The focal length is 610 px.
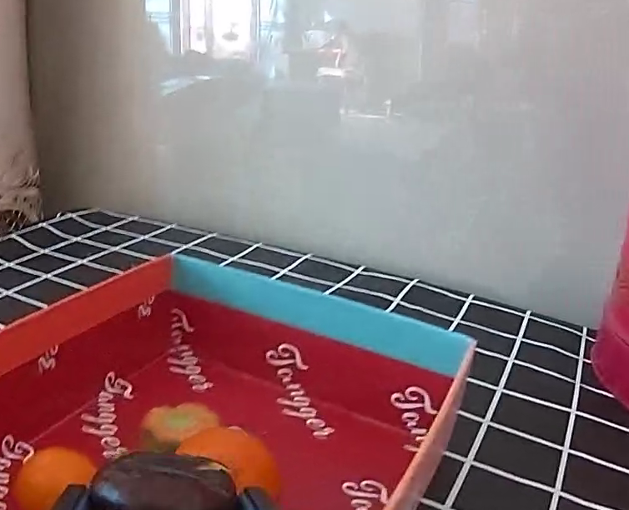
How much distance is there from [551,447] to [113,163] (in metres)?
0.49

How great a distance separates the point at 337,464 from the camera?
0.25 meters

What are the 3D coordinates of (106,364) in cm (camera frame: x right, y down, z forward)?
(-9.8, 5.1, 27.9)

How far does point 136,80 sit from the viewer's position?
22.52 inches

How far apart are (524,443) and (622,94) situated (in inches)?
10.53

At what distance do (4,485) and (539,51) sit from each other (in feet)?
1.42

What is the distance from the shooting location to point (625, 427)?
30.4 centimetres

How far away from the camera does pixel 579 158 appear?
42.7 centimetres

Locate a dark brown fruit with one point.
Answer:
(165, 506)

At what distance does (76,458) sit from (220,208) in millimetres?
388

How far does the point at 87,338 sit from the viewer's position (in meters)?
0.27

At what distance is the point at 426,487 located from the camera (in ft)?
0.81

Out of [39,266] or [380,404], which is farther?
[39,266]

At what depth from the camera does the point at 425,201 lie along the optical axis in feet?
1.59

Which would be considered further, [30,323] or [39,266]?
[39,266]

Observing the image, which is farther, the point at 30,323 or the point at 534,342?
the point at 534,342

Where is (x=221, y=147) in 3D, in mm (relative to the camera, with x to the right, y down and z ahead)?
(-81, -98, 551)

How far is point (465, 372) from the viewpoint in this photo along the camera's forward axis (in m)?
0.23
